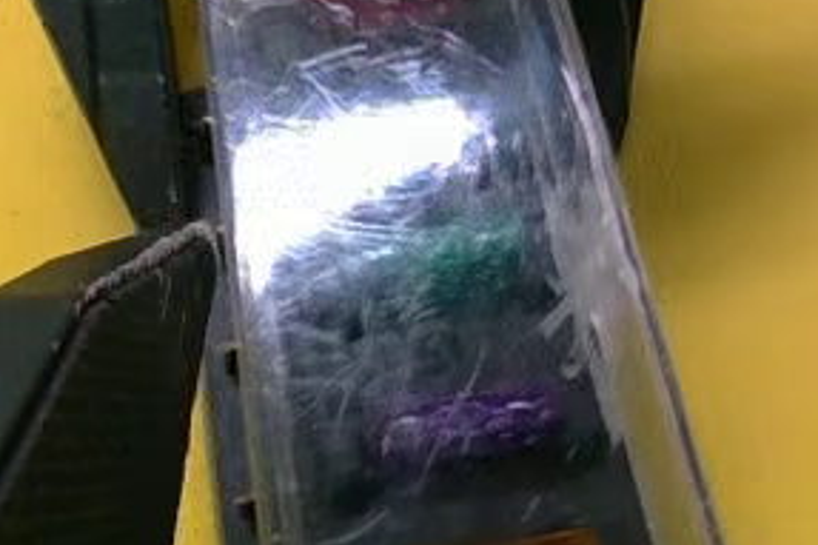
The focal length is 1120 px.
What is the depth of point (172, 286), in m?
0.091
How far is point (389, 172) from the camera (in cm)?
12.4
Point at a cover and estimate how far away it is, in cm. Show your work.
Position in the image: (446, 338)
Edge pixels: (236, 408), (655, 322)
Size in pixels = sqrt((655 - 236)^2 + (408 - 322)^2) = 428 px
True size: about 4.5 cm
Distance from the camera = focal length * true size / size in pixels = 1120 * 4.5 / 428 = 11.8 cm
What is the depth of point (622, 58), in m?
0.144
